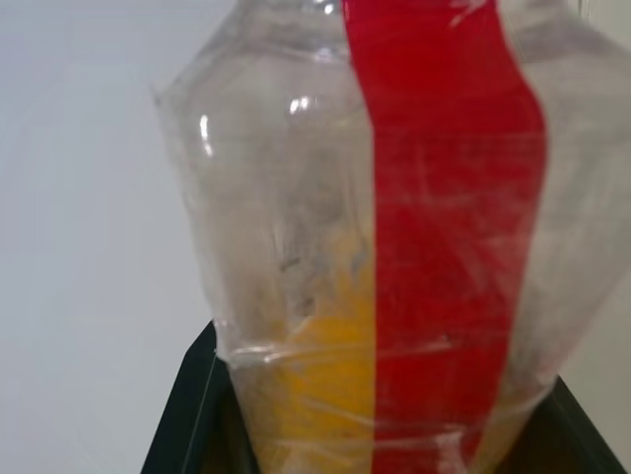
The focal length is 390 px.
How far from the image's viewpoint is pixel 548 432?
0.066 metres

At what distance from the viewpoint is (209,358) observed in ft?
0.221

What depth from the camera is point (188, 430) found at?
0.191ft

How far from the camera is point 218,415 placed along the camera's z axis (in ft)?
0.198

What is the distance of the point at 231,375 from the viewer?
0.214 ft

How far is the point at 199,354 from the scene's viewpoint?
0.230 feet

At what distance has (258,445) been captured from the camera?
6.5 centimetres

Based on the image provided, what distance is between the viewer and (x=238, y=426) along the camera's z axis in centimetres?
6.3
